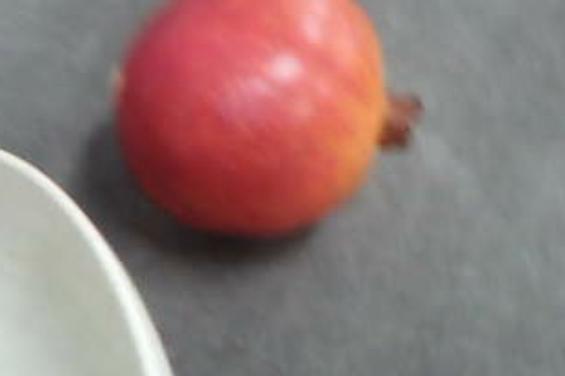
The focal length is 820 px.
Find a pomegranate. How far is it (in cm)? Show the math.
Pixel: (258, 113)
Edge pixels: (141, 186), (364, 14)
Size in the image = √((364 - 141)² + (186 - 14)²) = 282 px
Physical size ≈ 8.3 cm
Distance from the camera = focal length × physical size / size in the image = 820 × 8.3 / 282 = 24.1 cm
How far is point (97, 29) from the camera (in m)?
0.34
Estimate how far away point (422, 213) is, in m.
0.28
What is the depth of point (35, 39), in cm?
34.4
